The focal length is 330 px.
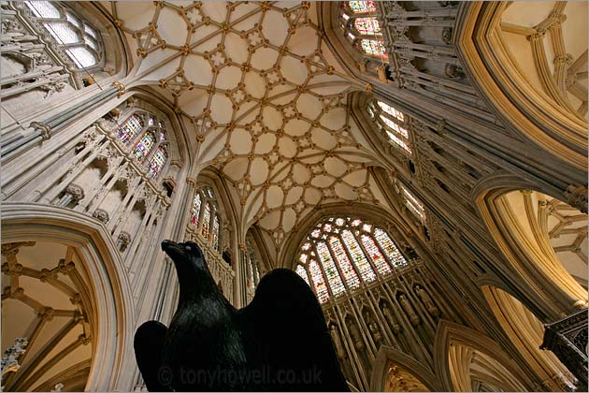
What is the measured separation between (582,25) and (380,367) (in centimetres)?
1096

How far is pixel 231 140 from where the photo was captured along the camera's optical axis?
49.5ft

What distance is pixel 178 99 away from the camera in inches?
533

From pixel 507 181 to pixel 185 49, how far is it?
11549mm

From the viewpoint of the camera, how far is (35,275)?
7.95m

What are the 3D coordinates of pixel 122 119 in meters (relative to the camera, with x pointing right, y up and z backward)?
(-5.22, 2.33, -10.11)

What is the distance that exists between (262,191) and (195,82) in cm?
590

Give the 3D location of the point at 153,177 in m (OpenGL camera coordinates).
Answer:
(-4.36, 0.59, -10.35)

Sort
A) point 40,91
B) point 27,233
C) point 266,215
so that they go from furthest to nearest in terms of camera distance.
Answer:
point 266,215 → point 40,91 → point 27,233

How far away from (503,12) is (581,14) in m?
1.76

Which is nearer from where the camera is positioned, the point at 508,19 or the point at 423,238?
the point at 508,19

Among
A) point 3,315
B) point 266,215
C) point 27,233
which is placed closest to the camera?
point 27,233

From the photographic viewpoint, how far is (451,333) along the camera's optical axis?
11398mm

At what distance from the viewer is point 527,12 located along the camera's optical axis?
6641 millimetres

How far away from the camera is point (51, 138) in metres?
6.31

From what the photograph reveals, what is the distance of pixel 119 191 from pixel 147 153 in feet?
9.75

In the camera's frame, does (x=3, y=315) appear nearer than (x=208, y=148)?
Yes

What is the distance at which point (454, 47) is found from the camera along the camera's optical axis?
6527 millimetres

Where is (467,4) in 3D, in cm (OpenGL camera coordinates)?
(311, 345, -600)

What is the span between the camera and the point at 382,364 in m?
11.7

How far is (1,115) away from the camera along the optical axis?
5.48 m

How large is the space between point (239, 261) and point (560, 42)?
38.7ft
